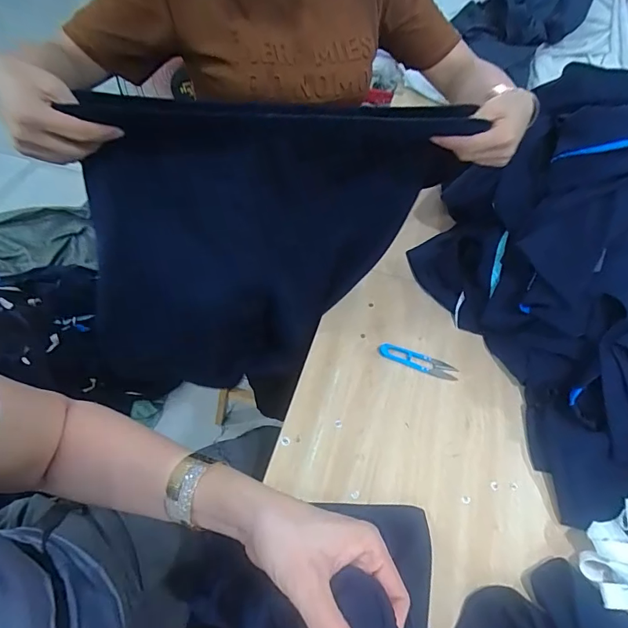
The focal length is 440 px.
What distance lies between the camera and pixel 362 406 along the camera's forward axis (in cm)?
61.3

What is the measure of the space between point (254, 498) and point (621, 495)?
0.472 meters

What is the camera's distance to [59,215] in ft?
5.601

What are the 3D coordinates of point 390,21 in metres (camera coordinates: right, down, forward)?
(0.120, -0.458, 0.695)

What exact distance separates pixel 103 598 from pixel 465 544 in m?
0.391

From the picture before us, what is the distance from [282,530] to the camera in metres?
0.277

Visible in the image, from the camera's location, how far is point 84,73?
0.593 metres

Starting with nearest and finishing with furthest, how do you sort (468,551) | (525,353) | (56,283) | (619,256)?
1. (468,551)
2. (619,256)
3. (525,353)
4. (56,283)

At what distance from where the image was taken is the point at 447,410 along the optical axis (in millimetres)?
622

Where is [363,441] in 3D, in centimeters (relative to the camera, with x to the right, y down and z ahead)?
(6.6, 16.9, 58.6)

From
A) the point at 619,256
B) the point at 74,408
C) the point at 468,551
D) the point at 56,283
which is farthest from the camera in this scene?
the point at 56,283

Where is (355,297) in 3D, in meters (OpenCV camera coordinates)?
(0.069, -0.027, 0.728)

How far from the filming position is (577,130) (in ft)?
2.142

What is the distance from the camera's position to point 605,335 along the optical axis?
1.908ft

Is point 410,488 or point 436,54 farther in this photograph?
point 436,54

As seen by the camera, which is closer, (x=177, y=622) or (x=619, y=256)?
(x=177, y=622)

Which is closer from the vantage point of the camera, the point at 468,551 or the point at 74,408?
the point at 74,408

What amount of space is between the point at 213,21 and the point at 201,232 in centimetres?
40.2

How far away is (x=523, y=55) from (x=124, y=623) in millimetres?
1381

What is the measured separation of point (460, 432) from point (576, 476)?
0.478 feet

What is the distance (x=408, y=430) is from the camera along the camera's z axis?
0.599 metres

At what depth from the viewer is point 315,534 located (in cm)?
27.8

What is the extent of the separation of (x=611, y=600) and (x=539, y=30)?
3.924 ft
